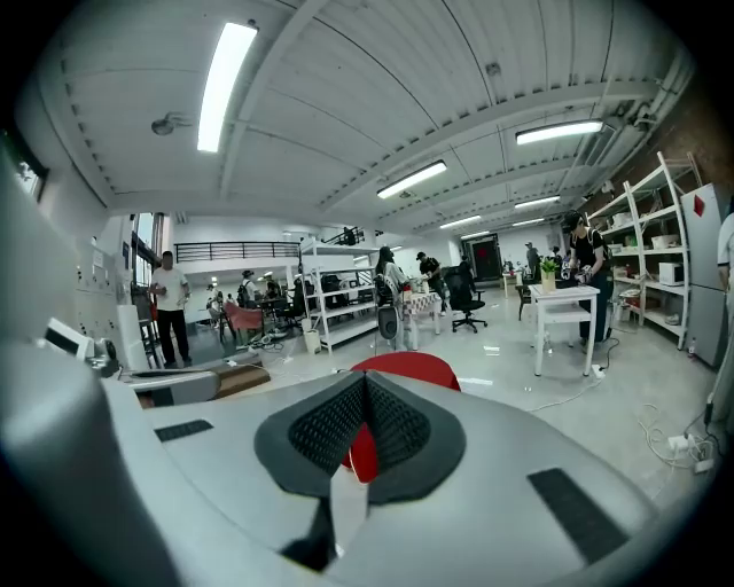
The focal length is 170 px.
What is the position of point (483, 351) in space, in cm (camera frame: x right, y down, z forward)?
(145.8, 79.5, 194.1)

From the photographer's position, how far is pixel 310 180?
2.431 meters

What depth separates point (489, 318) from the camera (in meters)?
3.135

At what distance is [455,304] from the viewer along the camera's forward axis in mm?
2922

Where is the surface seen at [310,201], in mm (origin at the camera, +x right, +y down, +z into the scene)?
(-1185, -1747, 3086)

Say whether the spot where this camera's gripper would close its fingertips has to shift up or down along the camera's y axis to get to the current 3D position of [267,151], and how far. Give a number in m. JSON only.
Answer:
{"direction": "up", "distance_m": 1.746}

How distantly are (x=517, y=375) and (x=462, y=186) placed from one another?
3546 mm

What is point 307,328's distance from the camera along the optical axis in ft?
9.631

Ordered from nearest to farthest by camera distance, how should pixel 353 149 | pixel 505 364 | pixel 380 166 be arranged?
pixel 505 364 < pixel 353 149 < pixel 380 166

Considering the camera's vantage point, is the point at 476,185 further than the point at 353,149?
Yes

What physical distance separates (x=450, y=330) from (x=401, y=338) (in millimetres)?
1176

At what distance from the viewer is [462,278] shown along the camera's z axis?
9.923 ft

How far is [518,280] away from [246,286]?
5905 mm

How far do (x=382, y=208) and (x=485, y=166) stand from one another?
241.1 centimetres

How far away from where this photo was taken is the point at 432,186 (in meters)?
3.109

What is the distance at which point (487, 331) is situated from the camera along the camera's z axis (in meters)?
2.492

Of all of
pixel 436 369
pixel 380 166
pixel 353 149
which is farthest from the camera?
pixel 380 166

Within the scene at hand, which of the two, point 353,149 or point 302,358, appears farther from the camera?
point 302,358

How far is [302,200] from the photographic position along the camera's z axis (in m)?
2.982

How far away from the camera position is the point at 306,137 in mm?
1544

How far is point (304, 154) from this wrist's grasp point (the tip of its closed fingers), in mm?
2629

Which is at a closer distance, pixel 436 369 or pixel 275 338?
pixel 436 369

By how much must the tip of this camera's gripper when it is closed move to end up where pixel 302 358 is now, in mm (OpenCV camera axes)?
(-1113, 1068, 2517)

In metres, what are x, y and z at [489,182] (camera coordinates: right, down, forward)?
(2.360, -2.137, 2.725)

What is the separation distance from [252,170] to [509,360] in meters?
4.043

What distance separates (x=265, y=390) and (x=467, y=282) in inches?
141.50

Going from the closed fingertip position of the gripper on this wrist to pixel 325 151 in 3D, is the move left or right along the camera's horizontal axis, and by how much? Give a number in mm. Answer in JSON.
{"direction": "left", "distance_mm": 582}
